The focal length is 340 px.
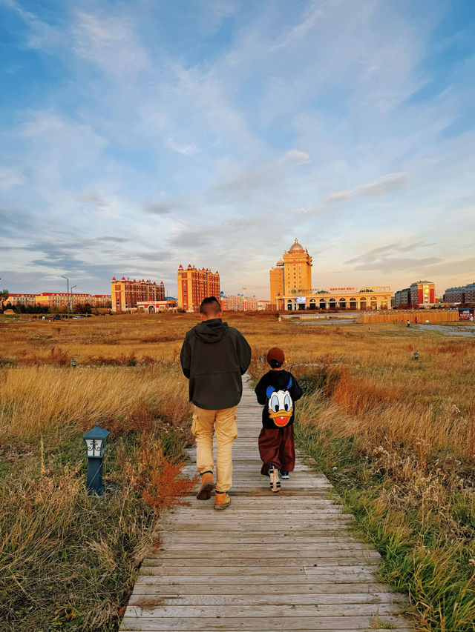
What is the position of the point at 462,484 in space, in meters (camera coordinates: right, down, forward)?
(2.97, 2.23, 4.45)

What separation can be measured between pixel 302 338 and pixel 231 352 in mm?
25966

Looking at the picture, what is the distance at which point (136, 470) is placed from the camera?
441 cm

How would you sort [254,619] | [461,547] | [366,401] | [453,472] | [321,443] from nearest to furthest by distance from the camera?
[254,619] < [461,547] < [453,472] < [321,443] < [366,401]

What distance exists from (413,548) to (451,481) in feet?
8.04

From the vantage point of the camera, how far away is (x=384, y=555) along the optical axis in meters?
2.88

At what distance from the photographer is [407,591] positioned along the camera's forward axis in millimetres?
2404

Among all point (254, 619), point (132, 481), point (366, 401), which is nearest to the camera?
point (254, 619)

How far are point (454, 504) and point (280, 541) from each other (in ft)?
8.00

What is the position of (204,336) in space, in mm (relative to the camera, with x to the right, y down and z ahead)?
(-324, 204, 3293)

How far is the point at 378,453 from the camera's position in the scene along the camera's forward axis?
5.39 metres

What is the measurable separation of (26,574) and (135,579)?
911 mm

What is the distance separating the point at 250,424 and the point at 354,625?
458cm

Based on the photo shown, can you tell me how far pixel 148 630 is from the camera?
6.72ft

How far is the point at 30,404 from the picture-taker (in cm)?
681

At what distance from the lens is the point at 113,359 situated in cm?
1581

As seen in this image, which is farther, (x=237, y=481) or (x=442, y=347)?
(x=442, y=347)

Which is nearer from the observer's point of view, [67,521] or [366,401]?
[67,521]

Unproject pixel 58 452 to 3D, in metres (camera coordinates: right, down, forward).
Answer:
(-2.81, 2.14, 5.26)

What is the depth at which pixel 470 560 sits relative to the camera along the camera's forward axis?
2.64 m

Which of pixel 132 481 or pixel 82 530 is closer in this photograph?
pixel 82 530

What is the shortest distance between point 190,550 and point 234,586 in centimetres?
52

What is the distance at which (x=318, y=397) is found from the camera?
8562 millimetres
